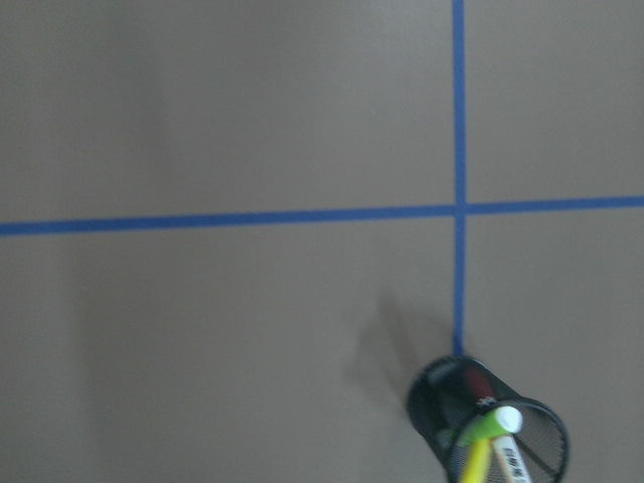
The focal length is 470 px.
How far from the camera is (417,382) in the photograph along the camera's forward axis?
1.213ft

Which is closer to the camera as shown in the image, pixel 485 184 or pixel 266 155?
pixel 266 155

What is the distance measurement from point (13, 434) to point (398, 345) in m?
0.312

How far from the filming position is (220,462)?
0.386 m

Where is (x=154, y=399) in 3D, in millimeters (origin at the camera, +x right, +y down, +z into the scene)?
(-133, 124, 371)

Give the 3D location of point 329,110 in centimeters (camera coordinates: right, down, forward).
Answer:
(0.6, -10.3, 36.0)

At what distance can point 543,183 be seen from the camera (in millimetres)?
394

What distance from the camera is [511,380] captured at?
415 mm

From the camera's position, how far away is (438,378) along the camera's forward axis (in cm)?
35.4

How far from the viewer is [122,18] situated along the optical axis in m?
0.331

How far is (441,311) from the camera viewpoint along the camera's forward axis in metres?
0.396

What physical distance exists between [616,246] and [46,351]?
0.479 m

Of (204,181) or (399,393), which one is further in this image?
(399,393)

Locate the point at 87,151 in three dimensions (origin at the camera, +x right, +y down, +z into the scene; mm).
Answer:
(-171, -67, 339)

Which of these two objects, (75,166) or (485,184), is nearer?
(75,166)

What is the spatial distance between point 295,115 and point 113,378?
24.9 cm

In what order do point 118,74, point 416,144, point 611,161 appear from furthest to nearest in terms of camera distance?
point 611,161 > point 416,144 > point 118,74

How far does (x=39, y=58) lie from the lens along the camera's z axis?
0.327 metres

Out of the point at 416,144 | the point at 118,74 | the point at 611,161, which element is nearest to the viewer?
the point at 118,74

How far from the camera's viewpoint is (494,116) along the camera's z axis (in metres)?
0.380

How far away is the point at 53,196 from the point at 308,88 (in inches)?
8.03

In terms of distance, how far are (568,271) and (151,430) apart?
1.230 feet

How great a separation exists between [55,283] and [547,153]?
404 mm
